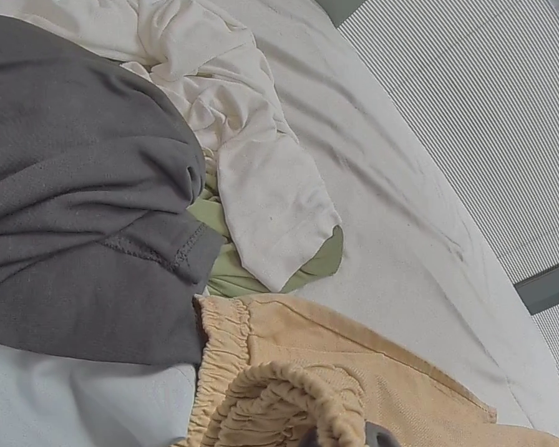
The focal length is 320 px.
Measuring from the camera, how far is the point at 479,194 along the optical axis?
1094mm

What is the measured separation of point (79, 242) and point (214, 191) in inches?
4.47

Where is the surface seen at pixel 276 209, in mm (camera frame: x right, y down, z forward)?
(-3, -11, 255)

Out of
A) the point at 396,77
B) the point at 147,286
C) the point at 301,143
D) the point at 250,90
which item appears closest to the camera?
the point at 147,286

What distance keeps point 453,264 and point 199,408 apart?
22.22 inches

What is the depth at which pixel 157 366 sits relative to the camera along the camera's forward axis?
13.8 centimetres

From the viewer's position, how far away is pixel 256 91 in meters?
0.27

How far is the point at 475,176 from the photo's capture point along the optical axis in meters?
1.07

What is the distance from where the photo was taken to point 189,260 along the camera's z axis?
0.17 metres

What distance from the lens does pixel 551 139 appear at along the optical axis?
2.935ft

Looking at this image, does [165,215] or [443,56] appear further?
[443,56]

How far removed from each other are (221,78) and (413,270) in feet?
1.13

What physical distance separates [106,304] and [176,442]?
0.230 feet

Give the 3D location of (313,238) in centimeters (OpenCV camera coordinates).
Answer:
(2.9, 1.3, 27.6)

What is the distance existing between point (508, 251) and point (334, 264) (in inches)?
48.64

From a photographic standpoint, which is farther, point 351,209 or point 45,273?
point 351,209

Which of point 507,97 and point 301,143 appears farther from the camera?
point 507,97

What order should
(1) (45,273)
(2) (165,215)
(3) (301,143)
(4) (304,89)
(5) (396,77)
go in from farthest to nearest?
(5) (396,77)
(4) (304,89)
(3) (301,143)
(2) (165,215)
(1) (45,273)

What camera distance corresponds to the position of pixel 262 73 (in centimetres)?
29.4

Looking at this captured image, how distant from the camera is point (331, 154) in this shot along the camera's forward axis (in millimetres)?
426

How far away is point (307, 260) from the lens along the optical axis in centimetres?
26.5

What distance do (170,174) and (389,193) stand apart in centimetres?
39.6

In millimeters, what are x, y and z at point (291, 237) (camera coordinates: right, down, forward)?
(10, 11, 260)
